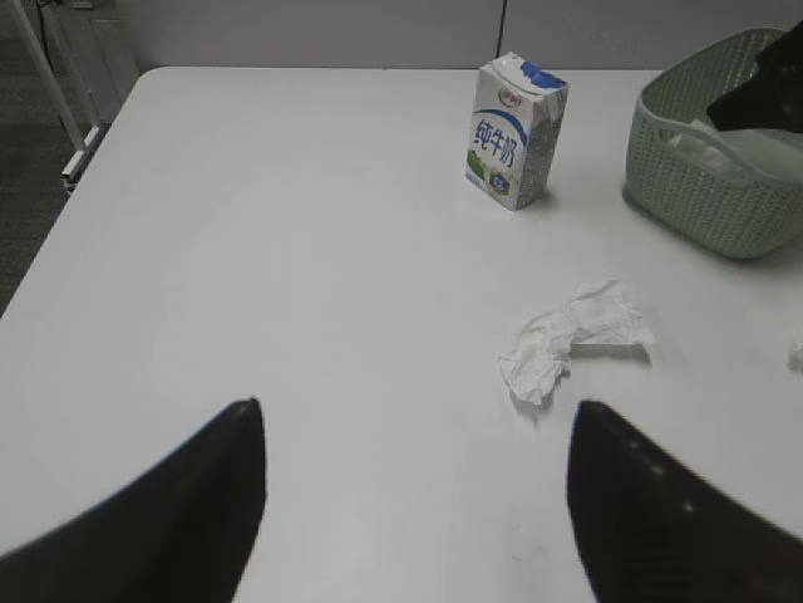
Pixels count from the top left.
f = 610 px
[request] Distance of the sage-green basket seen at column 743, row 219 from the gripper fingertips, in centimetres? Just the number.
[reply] 41.8
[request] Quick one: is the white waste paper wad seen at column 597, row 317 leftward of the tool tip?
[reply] No
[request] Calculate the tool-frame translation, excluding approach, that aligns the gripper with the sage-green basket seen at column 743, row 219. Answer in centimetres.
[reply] 24.1 to the right / 4.2 down
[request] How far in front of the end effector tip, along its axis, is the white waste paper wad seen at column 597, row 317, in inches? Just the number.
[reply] 11.5
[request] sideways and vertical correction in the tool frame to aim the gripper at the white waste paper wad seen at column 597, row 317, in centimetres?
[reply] 12.9 to the right / 9.9 down
